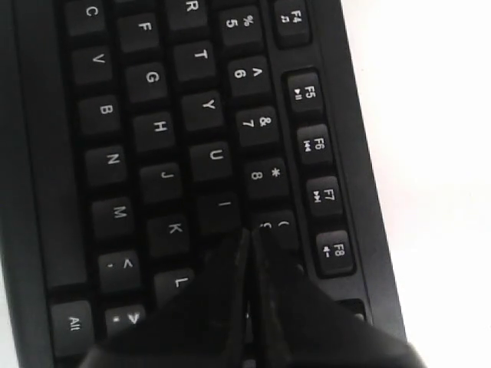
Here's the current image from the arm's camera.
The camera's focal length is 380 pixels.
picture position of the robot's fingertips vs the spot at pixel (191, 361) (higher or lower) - Higher.
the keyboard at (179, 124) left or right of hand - Left.
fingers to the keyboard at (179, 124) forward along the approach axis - 37 millimeters.
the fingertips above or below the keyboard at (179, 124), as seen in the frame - Below.
